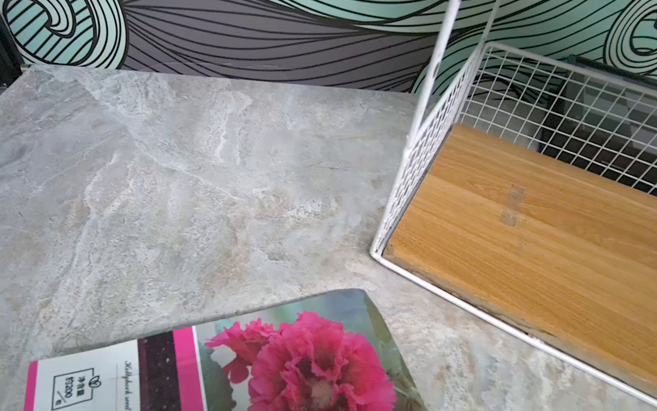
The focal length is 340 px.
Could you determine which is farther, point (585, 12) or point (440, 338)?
point (585, 12)

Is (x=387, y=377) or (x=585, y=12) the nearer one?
(x=387, y=377)

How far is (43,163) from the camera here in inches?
10.49

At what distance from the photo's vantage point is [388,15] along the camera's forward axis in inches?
15.62

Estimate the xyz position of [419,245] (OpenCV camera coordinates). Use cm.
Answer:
(6.3, 2.6, 23.5)

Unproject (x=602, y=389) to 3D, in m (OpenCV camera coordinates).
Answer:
(0.156, 0.098, 0.184)

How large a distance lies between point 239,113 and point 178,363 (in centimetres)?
23.6

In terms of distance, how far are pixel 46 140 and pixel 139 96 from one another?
90mm

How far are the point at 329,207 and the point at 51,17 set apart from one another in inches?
13.81

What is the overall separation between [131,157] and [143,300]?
0.433 ft

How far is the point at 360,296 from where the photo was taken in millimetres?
209

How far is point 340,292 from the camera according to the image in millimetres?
209

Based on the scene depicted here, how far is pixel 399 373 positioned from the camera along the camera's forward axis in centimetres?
17.7

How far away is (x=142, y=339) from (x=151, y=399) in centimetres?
3.1

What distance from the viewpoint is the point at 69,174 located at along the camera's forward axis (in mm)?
261

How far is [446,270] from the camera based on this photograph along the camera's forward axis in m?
0.221

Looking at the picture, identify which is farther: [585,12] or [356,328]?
[585,12]

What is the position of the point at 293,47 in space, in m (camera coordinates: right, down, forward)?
(-0.039, -0.164, 0.407)

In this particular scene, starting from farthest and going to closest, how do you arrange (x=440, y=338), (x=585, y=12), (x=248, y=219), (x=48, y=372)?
(x=585, y=12)
(x=248, y=219)
(x=440, y=338)
(x=48, y=372)

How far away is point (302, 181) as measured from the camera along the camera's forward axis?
28.3 centimetres

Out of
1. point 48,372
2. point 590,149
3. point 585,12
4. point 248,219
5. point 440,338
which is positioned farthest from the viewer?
point 585,12

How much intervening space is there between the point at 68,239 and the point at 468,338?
25.8 centimetres

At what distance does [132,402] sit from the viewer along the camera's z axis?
0.152m
